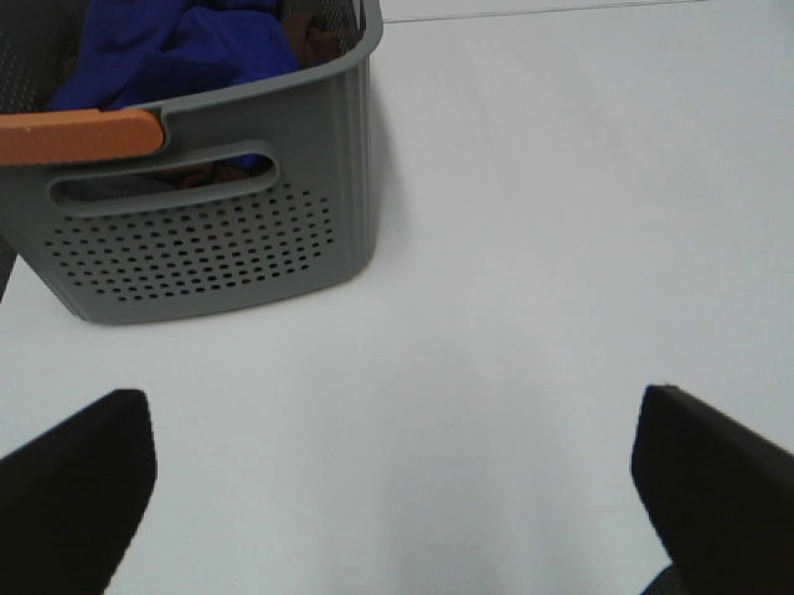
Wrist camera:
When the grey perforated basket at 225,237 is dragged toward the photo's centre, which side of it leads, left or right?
right
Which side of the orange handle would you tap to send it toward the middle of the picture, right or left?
left
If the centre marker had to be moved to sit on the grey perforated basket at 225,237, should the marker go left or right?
left
